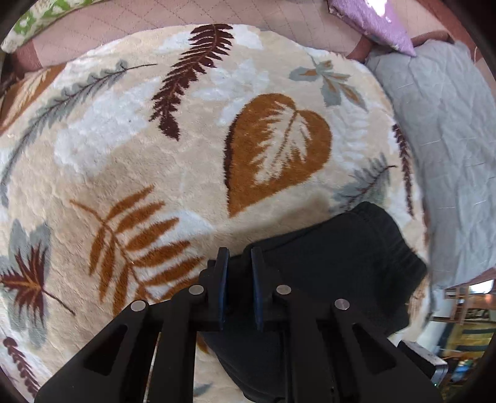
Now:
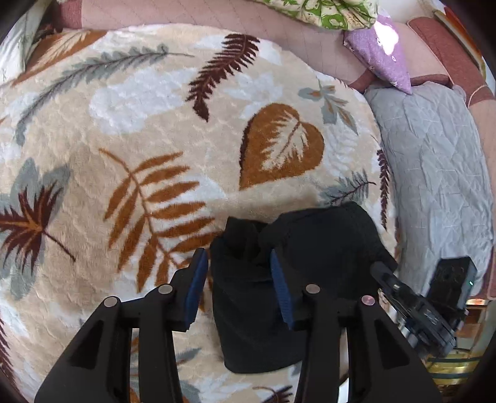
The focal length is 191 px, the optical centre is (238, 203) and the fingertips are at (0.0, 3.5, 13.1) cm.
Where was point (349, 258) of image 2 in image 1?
[366, 272]
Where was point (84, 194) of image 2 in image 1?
[67, 251]
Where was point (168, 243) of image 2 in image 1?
[157, 291]
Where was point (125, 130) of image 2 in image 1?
[90, 173]
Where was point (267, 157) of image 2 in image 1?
[259, 167]
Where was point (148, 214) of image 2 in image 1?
[129, 264]
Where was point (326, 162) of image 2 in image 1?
[336, 154]
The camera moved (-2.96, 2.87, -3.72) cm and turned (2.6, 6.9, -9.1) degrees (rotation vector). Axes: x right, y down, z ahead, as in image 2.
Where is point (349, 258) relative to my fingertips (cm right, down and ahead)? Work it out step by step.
Match in image 1: (366, 272)
Lens distortion: too large to triangulate
Depth ≈ 16.6 cm
Right of the camera ≈ 11.3 cm
Down from the camera ≈ 5.5 cm
Offset = (right, down, depth) - fingertips = (11.3, 5.5, 16.6) - (0.0, 3.5, 13.1) = (11.3, 2.0, 3.5) cm
Would the fingertips close on that exact spot? no
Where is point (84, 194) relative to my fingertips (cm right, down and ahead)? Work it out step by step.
Match in image 1: (67, 251)
Lens distortion: too large to triangulate
Depth ≈ 12.8 cm
Right of the camera ≈ -13.6 cm
Down from the camera ≈ -0.8 cm
Offset = (right, down, depth) - fingertips = (-13.6, -0.8, 12.8) - (0.0, 3.5, 13.1) = (-13.6, -4.3, -0.3) cm
Would the fingertips close on that exact spot? no
